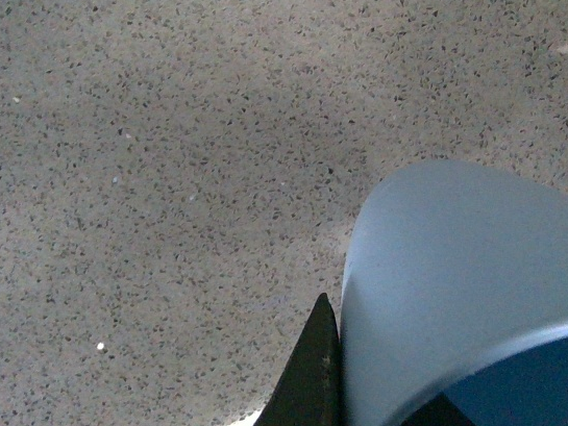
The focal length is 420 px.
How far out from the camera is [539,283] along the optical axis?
60 millimetres

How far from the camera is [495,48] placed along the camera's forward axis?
199 millimetres

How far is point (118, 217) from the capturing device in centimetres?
22.3

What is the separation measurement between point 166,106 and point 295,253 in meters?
0.10

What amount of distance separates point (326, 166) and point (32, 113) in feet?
0.51

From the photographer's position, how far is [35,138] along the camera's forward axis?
8.78 inches

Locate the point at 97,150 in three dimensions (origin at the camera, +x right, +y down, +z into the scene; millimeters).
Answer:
(-98, -33, 221)

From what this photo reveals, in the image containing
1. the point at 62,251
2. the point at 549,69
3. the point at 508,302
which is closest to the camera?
the point at 508,302

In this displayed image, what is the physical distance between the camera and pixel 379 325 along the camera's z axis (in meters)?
0.07

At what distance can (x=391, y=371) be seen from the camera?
62mm

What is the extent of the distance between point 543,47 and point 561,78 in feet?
0.06

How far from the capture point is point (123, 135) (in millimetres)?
220

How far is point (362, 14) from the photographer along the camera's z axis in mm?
203

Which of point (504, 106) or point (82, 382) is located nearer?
point (504, 106)

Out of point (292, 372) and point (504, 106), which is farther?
point (504, 106)

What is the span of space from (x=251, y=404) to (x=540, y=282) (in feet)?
0.65

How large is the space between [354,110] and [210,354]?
0.489ft

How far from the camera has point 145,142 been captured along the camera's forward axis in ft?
0.72

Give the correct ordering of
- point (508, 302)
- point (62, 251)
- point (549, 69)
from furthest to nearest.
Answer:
1. point (62, 251)
2. point (549, 69)
3. point (508, 302)

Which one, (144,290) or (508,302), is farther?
(144,290)

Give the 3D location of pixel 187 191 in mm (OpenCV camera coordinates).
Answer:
(-50, -11, 219)

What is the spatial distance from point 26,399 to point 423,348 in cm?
25.3

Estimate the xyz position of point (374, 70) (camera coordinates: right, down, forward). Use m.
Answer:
(0.045, -0.070, 0.204)
